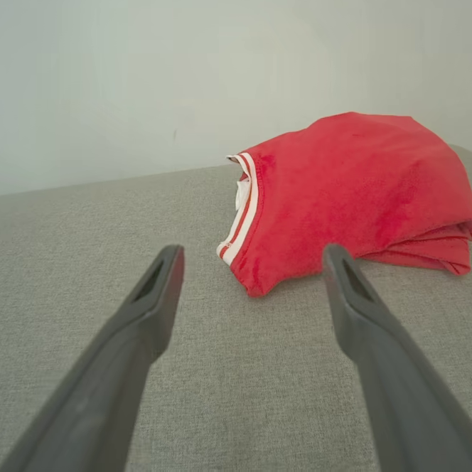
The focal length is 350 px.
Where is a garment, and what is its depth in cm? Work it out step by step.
Location: (357, 185)
Edges: (237, 211), (469, 187)
Size in pixels = sqrt((469 - 237)^2 + (211 - 187)^2) = 233 px
Real size: about 18.6 cm
Distance from the camera = focal length * real size / size in pixels = 350 * 18.6 / 233 = 27.9 cm
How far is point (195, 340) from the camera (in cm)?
24.2
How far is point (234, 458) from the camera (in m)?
0.189
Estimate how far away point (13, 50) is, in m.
0.517
